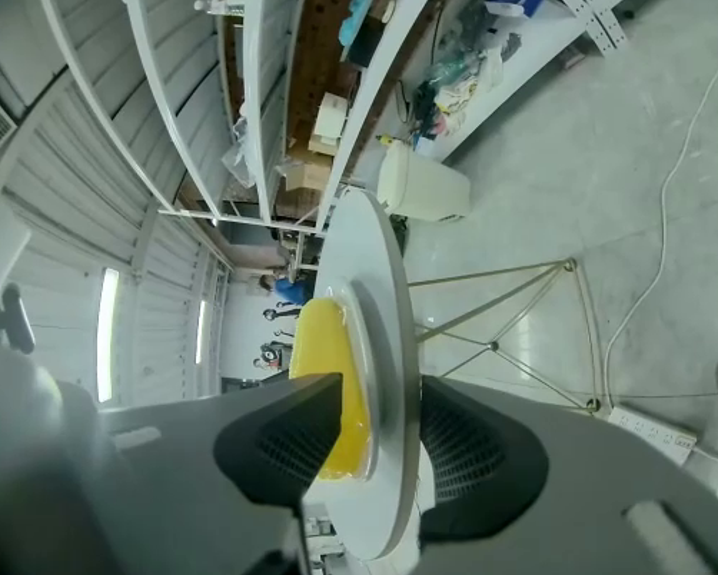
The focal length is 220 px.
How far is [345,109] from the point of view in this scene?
0.776 m

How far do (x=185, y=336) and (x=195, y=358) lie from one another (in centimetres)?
46.7

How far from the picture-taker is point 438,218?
896mm

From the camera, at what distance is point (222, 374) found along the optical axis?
474.6 cm

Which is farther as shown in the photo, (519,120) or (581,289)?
(519,120)

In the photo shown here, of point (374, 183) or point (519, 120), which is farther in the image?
point (374, 183)

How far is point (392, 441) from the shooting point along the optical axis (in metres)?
0.110

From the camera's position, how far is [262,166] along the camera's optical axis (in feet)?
3.236

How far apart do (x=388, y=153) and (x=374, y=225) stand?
2.934 ft

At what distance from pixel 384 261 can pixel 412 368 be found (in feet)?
0.210

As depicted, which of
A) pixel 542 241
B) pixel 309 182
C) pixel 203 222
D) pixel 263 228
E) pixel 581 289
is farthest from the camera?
pixel 203 222

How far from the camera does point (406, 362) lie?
4.30 inches

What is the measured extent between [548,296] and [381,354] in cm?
66.9

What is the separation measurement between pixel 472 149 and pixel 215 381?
239.17 inches

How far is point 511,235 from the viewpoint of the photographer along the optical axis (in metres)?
0.648

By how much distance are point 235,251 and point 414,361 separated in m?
4.838

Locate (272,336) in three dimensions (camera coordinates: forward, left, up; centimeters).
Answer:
(505.0, 208.0, -119.0)

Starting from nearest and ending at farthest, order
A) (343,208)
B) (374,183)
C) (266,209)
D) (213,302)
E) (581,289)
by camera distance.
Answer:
(343,208) → (581,289) → (266,209) → (374,183) → (213,302)

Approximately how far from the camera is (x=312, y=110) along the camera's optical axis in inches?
47.33

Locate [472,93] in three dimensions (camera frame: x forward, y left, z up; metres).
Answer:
(0.573, -0.419, 0.741)

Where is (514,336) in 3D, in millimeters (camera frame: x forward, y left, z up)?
(615, -515, -175)

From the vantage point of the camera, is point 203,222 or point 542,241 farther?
point 203,222

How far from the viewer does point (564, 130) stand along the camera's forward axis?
1.322 feet
